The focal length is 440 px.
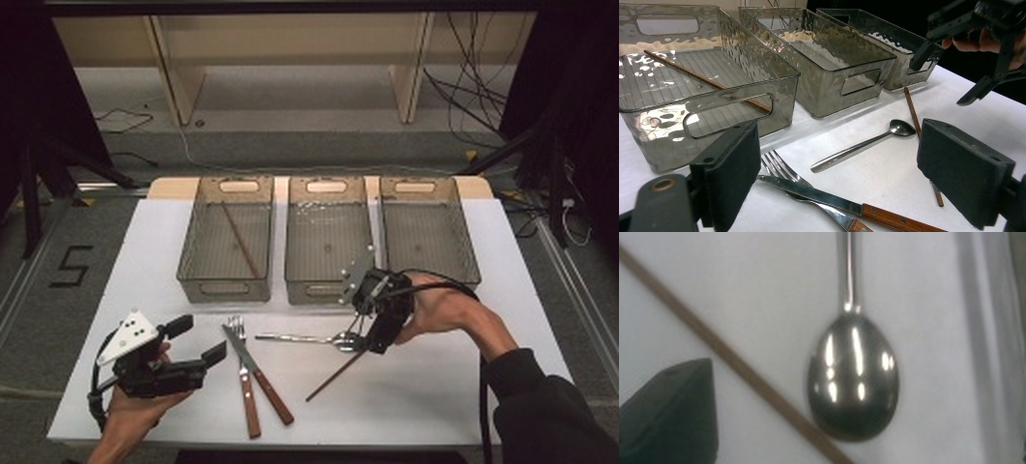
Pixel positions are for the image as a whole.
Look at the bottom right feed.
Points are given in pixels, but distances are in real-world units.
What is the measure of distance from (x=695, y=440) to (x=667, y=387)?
12mm

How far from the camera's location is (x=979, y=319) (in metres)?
0.186

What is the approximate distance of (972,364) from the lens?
0.184m

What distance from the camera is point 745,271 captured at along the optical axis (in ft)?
0.598

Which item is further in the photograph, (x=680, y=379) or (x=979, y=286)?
(x=979, y=286)

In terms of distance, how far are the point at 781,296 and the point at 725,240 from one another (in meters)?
0.033

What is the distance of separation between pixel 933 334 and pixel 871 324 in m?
0.027

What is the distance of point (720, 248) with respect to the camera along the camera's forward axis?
0.598 feet

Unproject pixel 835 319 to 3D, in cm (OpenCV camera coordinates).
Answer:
(0.6, -1.2, 18.3)

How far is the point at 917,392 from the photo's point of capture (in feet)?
0.597

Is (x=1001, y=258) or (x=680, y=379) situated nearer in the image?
(x=680, y=379)

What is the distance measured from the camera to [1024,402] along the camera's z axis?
0.184m

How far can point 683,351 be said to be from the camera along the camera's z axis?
178mm

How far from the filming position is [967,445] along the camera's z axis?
18.1cm

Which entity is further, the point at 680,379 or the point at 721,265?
the point at 721,265

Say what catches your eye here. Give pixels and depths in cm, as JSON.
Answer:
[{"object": "spoon bowl", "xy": [855, 377], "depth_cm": 17.9}, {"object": "chopstick", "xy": [791, 409], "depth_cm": 17.8}]

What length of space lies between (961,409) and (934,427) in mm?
14

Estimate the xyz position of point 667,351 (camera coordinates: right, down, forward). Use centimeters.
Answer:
(-6.3, 0.1, 17.7)
